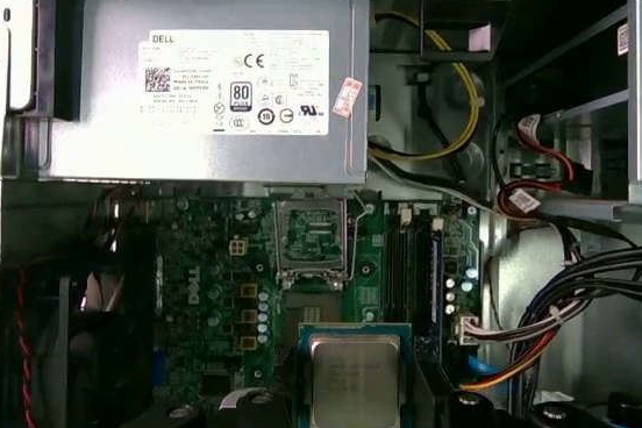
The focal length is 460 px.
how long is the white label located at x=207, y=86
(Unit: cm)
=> about 7.6 cm
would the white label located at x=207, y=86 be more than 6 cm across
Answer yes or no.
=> no
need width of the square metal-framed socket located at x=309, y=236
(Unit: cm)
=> about 5.0 cm
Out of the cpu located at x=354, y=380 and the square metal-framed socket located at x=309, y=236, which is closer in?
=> the cpu
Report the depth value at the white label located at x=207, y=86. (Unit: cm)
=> about 18.6 cm
